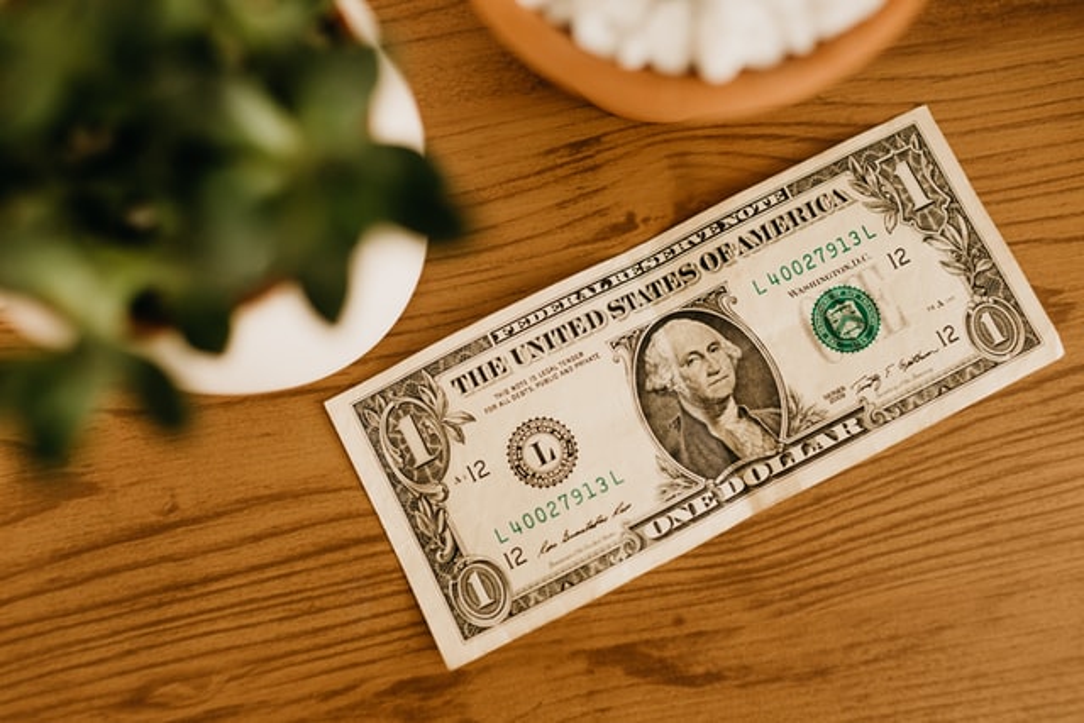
Question: camera to the green treasury seal at (x=846, y=319) distance pls
(A) 224 millimetres
(B) 531 millimetres
(C) 345 millimetres
(D) 146 millimetres
Answer: (C)

Question: Does the black federal reserve seal at (x=542, y=452) fall at a range of less than 190 millimetres from the camera?
(A) No
(B) Yes
Answer: (A)

Question: Quick check: how far is the green plant leaf at (x=414, y=192) from point (x=690, y=36)?
(A) 88 millimetres
(B) 41 millimetres
Answer: (A)

Question: Estimate depth: the green serial number at (x=558, y=505).
(A) 339 millimetres
(B) 158 millimetres
Answer: (A)

Question: Given the green plant leaf at (x=414, y=192) and the one dollar bill at (x=688, y=383), return the one farther from the camera.
(A) the one dollar bill
(B) the green plant leaf
Answer: (A)

Question: Give the depth of the oval portrait frame at (x=746, y=390) relative to the camera.
(A) 597 millimetres
(B) 343 millimetres
Answer: (B)

Question: Tell me how far into the scene point (x=868, y=468) sits, measured from the camera.
(A) 182 millimetres
(B) 342 millimetres
Answer: (B)

